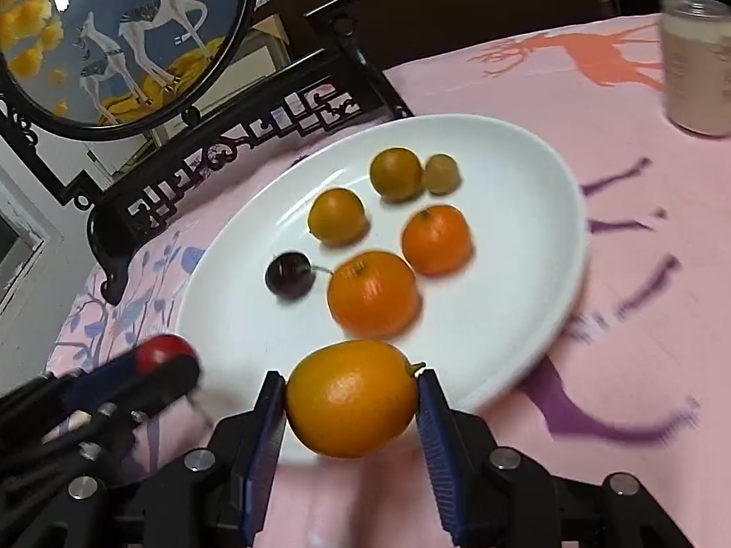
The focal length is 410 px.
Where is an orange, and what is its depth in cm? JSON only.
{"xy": [351, 398], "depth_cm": 10.7}
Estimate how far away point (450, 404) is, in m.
0.158
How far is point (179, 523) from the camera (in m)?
0.057
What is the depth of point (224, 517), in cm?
6.5
